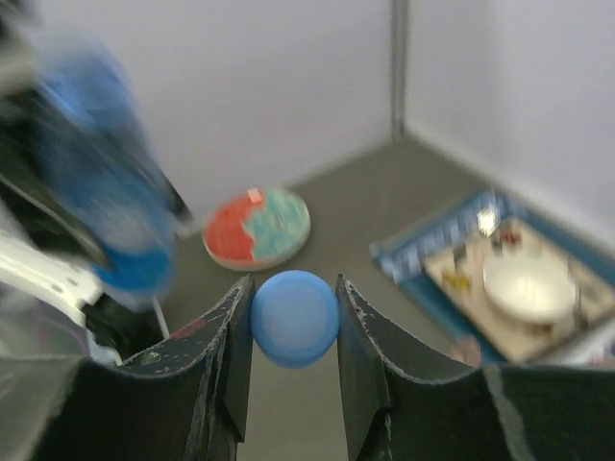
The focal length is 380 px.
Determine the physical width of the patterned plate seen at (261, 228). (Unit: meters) Around 0.216 m across.
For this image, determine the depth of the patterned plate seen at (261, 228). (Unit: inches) Roughly 30.6 in.
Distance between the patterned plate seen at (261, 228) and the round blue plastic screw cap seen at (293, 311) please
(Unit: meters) approx 0.657 m
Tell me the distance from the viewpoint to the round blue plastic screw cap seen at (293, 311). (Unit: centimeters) It's about 12.8 cm away.
